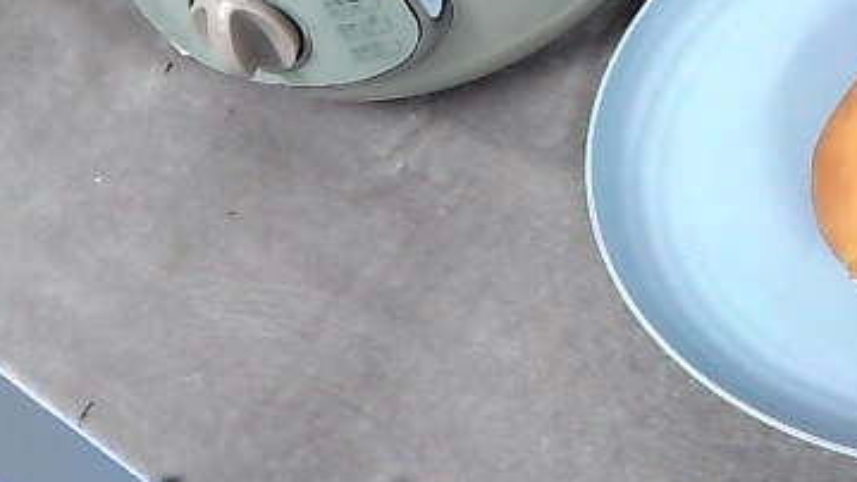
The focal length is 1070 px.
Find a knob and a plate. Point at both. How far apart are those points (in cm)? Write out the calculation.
Knob: pixel (249, 36), depth ~ 35.2 cm
Plate: pixel (736, 60), depth ~ 36.1 cm
Difference across the image ~ 16.3 cm
Depth difference = 36.1 - 35.2 = 0.9 cm
Total distance = sqrt(difference across the image**2 + depth difference**2) = sqrt(16.3**2 + 0.9**2) = 16.3 cm
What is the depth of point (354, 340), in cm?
39.6
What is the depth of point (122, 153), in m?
0.479
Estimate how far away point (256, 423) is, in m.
0.402
